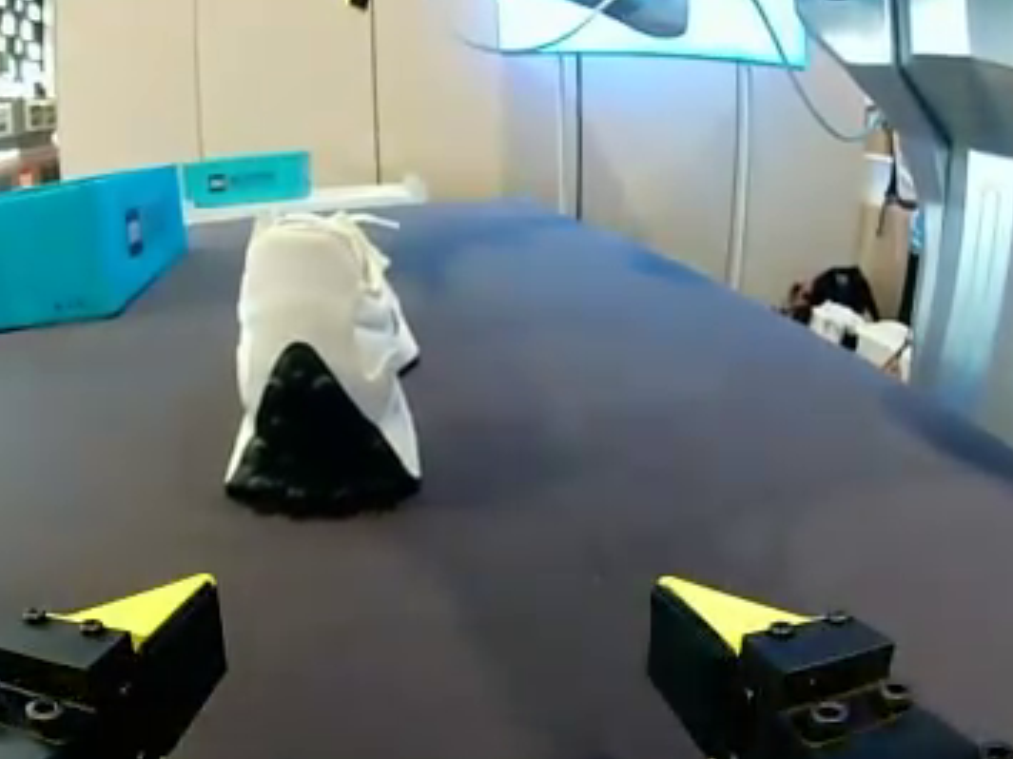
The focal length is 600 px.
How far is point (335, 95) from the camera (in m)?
2.280
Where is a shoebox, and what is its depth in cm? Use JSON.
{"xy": [55, 252], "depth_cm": 51.9}
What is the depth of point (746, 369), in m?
0.396
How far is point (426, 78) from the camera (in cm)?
224.4
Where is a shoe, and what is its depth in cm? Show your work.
Position in the image: (326, 443)
Endpoints: (322, 218), (322, 515)
Apparent span = 515 - 218 = 297 px
Physical span ≈ 12.8 cm
Depth = focal length * physical span / apparent span = 600 * 12.8 / 297 = 25.9 cm
